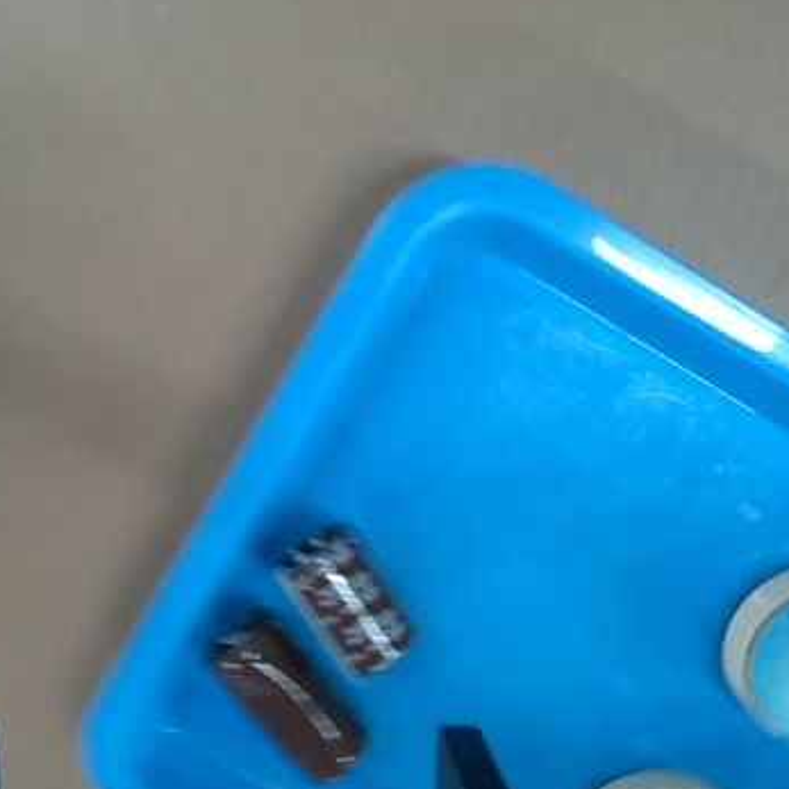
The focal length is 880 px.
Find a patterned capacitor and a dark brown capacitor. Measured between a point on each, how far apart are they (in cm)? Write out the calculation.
Patterned capacitor: pixel (351, 594), depth ≈ 29.3 cm
Dark brown capacitor: pixel (292, 694), depth ≈ 30.8 cm
Gap across the image ≈ 4.2 cm
Depth gap = 30.8 - 29.3 = 1.5 cm
Straight-line distance = sqrt(gap across the image^2 + depth gap^2) = sqrt(4.2^2 + 1.5^2) = 4.5 cm
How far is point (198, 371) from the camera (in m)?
0.306
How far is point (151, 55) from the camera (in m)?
0.281
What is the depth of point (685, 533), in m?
0.303
